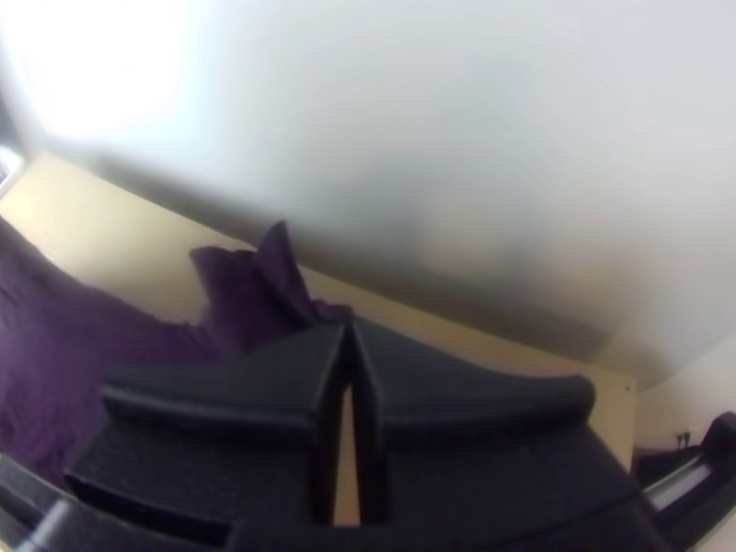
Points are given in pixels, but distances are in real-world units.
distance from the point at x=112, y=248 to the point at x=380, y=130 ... 40.9 cm
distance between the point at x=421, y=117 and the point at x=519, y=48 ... 12.9 cm
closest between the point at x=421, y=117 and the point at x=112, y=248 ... the point at x=421, y=117
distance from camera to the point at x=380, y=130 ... 36.7 cm
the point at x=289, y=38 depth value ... 30.2 cm
